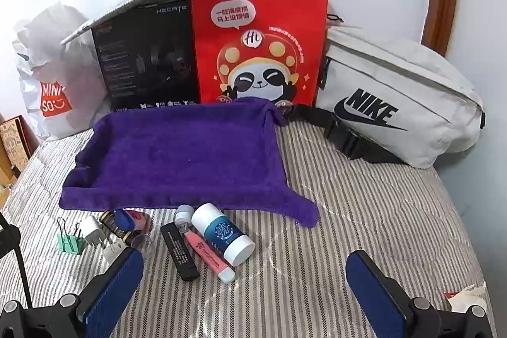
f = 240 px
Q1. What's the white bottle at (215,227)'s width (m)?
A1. Around 0.034 m.

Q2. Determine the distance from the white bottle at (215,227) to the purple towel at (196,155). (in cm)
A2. Around 15.8 cm.

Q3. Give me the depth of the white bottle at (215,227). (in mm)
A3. Around 257 mm.

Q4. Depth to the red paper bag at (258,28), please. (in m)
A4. Around 0.344 m.

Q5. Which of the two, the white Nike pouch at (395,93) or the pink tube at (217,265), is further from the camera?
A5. The white Nike pouch.

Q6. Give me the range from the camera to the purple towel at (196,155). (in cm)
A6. Around 37.6 cm.

